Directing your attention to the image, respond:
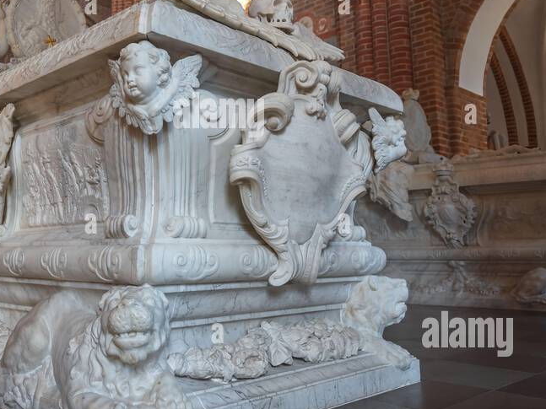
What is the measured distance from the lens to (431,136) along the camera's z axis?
23.4 feet

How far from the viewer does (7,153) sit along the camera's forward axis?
259cm

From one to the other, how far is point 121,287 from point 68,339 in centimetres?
31

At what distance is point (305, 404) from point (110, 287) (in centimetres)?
71

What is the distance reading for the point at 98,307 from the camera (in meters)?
1.71

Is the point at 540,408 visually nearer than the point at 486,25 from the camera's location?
Yes

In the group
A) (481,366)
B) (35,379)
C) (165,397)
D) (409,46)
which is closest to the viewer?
(165,397)

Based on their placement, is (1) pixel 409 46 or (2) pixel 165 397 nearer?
(2) pixel 165 397

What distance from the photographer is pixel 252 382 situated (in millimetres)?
1876

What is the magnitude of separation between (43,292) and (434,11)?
21.2ft

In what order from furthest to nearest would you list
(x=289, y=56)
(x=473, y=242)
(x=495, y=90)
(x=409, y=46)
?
(x=495, y=90)
(x=409, y=46)
(x=473, y=242)
(x=289, y=56)

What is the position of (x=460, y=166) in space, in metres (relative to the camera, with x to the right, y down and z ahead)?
(1.52, -0.32, 5.11)

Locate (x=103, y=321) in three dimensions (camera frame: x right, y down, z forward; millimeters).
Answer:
(-451, 309, 1596)

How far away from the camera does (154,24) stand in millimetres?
1685

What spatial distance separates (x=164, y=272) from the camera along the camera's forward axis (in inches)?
67.3

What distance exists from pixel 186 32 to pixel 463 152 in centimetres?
592

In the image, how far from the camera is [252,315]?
6.94 ft

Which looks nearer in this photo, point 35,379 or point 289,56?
point 35,379

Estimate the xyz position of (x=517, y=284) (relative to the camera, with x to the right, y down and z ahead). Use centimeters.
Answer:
(182, 59, 480)

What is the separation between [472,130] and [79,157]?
606 cm

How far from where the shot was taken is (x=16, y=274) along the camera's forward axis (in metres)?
2.30

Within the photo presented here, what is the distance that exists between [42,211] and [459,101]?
5922 mm

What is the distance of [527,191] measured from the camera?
4.76m
